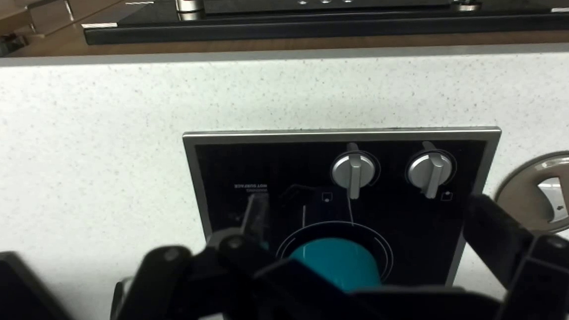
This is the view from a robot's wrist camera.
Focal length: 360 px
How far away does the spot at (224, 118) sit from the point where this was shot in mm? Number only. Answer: 351
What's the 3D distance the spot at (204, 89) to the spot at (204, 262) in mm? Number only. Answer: 246
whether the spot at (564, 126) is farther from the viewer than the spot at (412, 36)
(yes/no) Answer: no
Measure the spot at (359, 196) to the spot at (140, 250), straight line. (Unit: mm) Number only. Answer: 281
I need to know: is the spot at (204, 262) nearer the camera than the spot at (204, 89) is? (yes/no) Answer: yes
